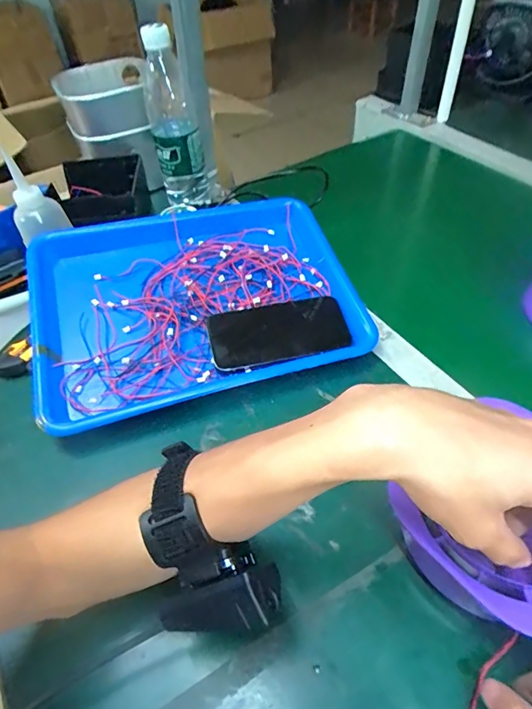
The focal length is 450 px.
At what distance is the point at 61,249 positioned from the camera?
511 mm

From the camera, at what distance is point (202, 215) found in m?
0.538

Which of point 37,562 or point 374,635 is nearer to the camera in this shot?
point 37,562

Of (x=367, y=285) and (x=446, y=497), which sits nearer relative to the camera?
(x=446, y=497)

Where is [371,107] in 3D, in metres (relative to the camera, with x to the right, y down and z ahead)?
(0.212, -0.499, 0.898)

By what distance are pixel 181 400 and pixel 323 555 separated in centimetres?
17.8

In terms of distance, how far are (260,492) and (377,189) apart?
86.1cm

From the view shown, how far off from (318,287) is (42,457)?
33.2 centimetres

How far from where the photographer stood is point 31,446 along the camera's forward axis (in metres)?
0.422

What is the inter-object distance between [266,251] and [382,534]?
1.099 feet

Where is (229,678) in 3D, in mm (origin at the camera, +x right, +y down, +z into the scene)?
(-24, 212, 291)

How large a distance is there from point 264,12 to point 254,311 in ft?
8.412

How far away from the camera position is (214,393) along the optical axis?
41.4 cm

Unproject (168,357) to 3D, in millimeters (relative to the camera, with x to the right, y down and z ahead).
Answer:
(-99, 3, 452)

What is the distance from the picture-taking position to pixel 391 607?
1.023 ft

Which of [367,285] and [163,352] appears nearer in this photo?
[163,352]

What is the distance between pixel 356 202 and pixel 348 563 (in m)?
0.809

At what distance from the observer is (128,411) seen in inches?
15.83

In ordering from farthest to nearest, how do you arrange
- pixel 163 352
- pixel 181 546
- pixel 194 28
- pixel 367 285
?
pixel 367 285, pixel 194 28, pixel 163 352, pixel 181 546

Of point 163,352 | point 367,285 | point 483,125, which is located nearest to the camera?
point 163,352

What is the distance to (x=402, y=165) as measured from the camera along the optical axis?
35.16 inches

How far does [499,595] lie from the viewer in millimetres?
259

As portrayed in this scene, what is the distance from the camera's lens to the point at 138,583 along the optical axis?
27.2 centimetres
